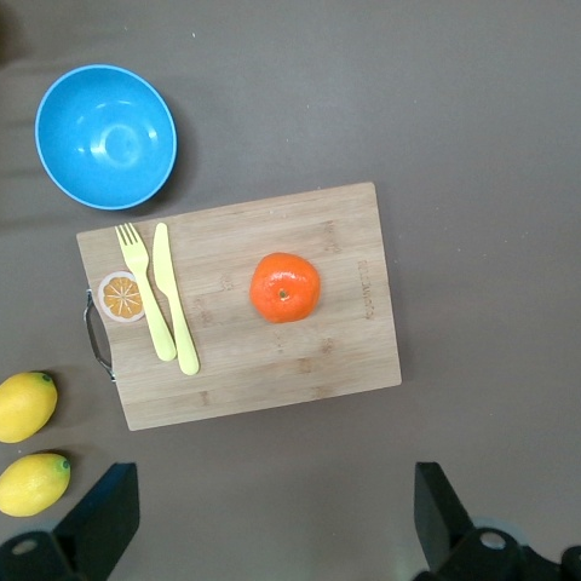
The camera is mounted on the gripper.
Could you tell me the width of the orange near <286, 281>, in mm? Leave out the unit.
72
From the yellow knife near <162, 257>, how far is the orange near <286, 281>, in mm? Leave out the unit.
145
